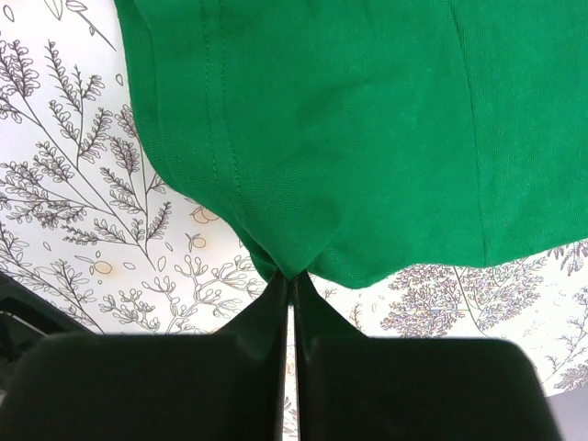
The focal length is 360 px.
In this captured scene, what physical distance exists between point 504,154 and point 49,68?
193 millimetres

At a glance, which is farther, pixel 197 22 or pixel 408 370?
pixel 197 22

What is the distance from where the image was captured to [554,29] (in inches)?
5.41

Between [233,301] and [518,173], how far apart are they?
16.7 centimetres

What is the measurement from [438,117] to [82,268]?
0.192m

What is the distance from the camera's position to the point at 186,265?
19.6 centimetres

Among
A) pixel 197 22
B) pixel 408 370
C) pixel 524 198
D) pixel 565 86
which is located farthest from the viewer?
pixel 524 198

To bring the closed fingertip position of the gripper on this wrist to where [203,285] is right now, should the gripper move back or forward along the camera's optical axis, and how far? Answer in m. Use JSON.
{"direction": "forward", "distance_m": 0.057}

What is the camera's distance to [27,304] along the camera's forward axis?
0.206 meters

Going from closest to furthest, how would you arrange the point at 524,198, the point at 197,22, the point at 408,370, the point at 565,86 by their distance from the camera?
the point at 408,370 → the point at 197,22 → the point at 565,86 → the point at 524,198

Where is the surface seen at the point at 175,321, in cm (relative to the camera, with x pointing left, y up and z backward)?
(7.3, -6.0, -22.3)

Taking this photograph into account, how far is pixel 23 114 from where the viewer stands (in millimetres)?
141

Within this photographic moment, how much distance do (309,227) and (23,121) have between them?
12.5 centimetres

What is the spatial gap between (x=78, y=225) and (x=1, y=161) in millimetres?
41

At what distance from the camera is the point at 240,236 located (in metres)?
0.165

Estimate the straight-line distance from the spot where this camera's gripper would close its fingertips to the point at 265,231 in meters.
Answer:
0.020

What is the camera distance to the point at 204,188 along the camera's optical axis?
15.5 centimetres

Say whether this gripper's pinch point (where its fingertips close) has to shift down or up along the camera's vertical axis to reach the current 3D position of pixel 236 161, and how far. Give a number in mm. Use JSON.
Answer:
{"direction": "up", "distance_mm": 45}

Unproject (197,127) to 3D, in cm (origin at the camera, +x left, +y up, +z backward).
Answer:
(3.8, 3.9, -14.3)

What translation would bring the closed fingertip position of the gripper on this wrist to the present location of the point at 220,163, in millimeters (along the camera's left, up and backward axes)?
(29, 44, 0)

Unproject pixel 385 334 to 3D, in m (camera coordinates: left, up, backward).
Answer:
(-0.064, -0.078, -0.254)

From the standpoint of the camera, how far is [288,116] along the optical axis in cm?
14.6

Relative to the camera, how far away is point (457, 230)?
0.188m

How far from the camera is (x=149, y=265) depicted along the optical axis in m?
0.194

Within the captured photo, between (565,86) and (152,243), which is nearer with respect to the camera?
(565,86)

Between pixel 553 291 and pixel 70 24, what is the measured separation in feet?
0.973

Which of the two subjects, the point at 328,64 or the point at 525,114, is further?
the point at 525,114
